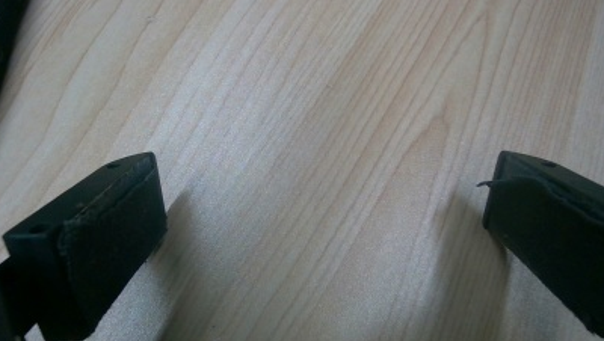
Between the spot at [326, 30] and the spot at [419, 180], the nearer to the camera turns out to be the spot at [419, 180].
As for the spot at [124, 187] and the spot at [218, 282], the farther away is the spot at [218, 282].
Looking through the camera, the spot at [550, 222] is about 0.066 m away.
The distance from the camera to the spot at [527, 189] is 0.071 m.
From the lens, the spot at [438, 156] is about 0.104 m away.
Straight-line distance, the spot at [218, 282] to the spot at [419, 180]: 0.066 m.
